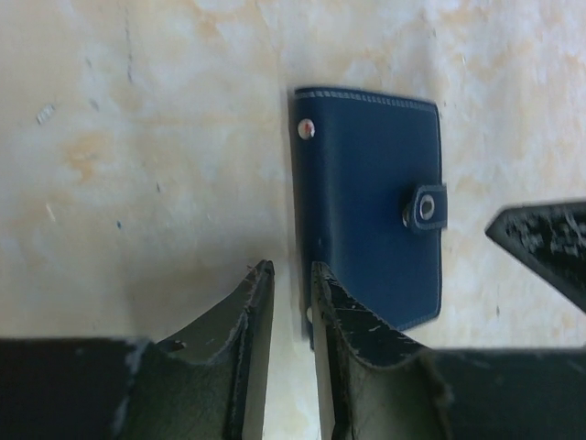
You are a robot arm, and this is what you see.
[request] How far to the side of the end effector does the blue leather near (x=367, y=164) lie in cm?
[reply] 3.2 right
[request] Distance from the jaw tips to the blue leather near (x=367, y=164) along the approach axis in cm? Just the number.
[reply] 4.2
